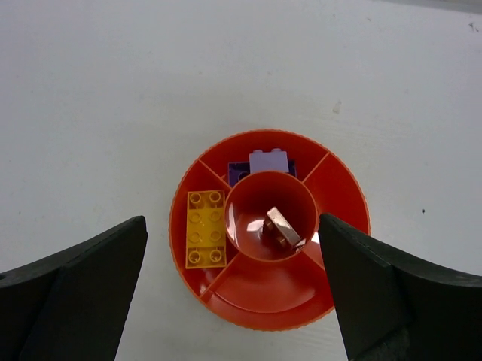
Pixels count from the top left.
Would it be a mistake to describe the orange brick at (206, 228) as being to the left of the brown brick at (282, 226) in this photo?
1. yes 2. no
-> 2
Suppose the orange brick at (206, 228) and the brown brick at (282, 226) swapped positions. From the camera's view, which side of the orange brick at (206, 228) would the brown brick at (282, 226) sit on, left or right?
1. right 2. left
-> 2
